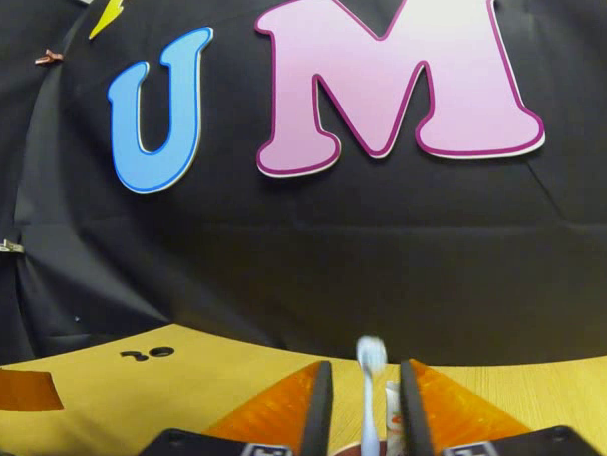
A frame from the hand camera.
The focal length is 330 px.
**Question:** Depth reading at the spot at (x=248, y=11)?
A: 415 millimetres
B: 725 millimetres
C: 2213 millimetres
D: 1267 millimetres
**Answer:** A

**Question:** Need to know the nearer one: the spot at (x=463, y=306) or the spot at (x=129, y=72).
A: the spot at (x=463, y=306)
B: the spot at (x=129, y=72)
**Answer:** A

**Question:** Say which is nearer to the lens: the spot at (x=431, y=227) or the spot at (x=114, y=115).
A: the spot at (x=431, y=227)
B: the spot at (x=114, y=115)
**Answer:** A

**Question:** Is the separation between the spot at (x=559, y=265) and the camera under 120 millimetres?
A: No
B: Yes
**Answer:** A

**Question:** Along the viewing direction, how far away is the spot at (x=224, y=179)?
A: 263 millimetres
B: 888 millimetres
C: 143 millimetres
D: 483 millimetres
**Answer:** D

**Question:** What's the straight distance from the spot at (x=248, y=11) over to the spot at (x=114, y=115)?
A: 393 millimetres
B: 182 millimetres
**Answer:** A

